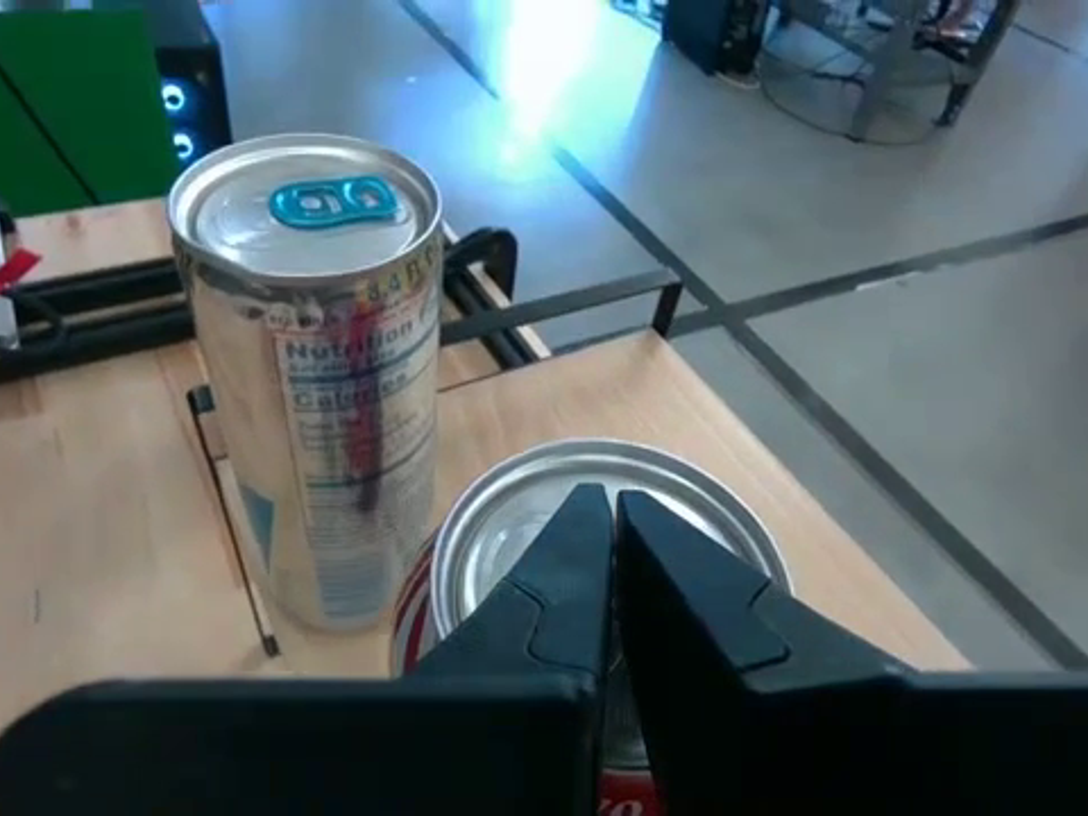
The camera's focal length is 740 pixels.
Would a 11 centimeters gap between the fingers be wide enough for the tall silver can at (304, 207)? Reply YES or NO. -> YES
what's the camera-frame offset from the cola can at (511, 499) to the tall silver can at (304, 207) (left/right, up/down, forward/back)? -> left 4.3 centimeters, then up 5.5 centimeters, then forward 2.6 centimeters
